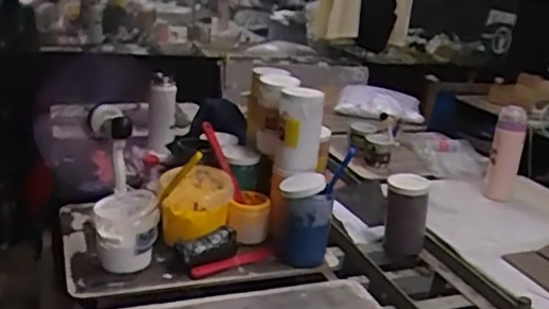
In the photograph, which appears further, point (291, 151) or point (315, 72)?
point (315, 72)

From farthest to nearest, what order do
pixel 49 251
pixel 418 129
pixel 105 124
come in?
pixel 418 129 > pixel 49 251 > pixel 105 124

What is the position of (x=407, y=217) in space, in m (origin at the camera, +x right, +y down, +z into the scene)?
(0.312, 0.147, 1.388)

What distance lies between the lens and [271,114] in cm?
131.5

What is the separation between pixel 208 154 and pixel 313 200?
12.26 inches

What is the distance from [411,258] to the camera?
1.396m

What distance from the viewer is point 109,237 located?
112.9cm

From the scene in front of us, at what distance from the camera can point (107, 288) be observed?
1147 millimetres

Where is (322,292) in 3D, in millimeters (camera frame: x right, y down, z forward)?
(96, 277, 1183)

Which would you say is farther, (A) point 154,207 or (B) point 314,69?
(B) point 314,69

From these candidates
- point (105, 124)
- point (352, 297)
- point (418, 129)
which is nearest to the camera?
point (352, 297)

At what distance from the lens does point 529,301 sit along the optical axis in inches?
46.34

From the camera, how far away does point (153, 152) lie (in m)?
1.697

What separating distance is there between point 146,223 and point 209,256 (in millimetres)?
143

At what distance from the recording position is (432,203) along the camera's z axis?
1626 mm

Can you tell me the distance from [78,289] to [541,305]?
0.918 m

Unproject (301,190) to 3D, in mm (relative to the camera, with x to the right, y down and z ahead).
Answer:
(54, 73, 1189)

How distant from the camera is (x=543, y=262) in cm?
136.0

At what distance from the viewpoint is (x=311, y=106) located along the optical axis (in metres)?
1.183

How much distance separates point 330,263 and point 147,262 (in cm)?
40.8

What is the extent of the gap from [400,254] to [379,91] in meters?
1.184

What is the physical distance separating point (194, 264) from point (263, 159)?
371 millimetres

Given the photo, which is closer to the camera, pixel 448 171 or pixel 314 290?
pixel 314 290
